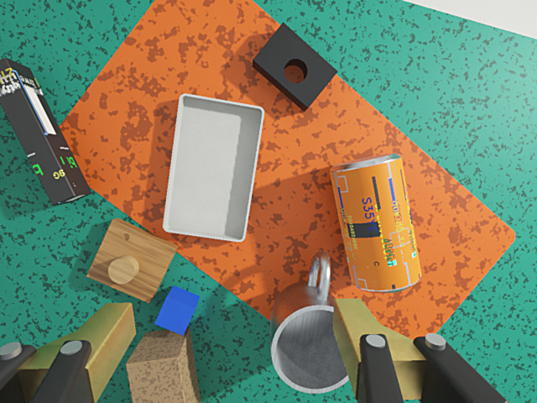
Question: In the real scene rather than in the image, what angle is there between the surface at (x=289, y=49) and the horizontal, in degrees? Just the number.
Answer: 0

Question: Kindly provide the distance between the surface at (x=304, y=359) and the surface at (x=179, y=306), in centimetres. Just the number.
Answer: 13.5

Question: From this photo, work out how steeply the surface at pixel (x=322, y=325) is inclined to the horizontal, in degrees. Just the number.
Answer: 0

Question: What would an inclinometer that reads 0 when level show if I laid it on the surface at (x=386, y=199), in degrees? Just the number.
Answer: 3

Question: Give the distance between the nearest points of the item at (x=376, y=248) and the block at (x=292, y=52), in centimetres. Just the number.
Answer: 6.0

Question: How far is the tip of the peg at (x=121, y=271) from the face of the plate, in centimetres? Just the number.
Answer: 1.3

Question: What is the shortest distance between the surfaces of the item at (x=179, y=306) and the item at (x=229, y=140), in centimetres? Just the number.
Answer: 6.0

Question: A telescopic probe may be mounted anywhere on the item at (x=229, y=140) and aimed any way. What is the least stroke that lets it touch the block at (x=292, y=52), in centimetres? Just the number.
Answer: 2.7

